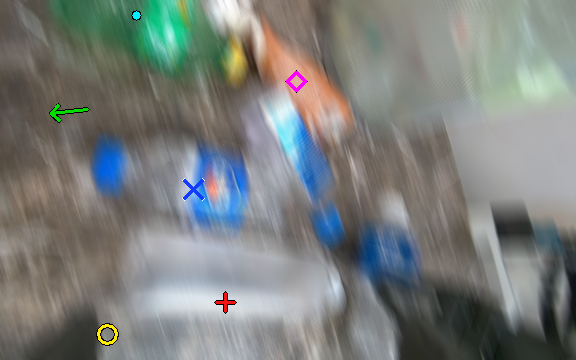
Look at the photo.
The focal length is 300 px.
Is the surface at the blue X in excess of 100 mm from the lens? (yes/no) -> yes
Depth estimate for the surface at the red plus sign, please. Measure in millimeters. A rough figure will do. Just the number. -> 221
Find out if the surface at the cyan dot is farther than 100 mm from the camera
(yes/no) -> yes
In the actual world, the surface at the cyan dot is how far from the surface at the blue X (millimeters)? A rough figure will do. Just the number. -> 132
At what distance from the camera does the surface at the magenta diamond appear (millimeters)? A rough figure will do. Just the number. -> 311
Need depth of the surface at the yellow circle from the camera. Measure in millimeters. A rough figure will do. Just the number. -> 218
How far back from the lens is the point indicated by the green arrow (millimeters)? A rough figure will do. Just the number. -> 209
